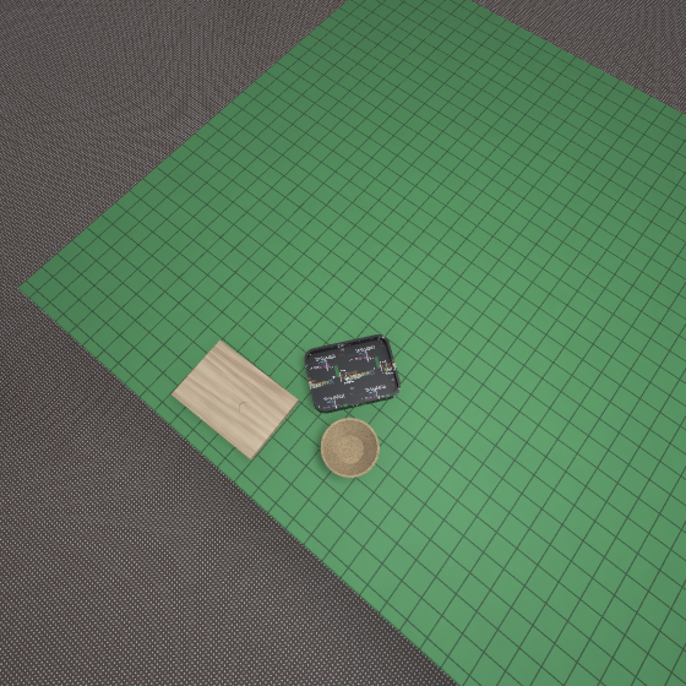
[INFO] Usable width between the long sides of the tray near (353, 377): 92mm
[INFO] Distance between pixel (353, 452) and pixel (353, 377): 113mm
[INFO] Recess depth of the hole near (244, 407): 3mm
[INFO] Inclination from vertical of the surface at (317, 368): 90 deg
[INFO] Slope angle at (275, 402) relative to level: 0 deg
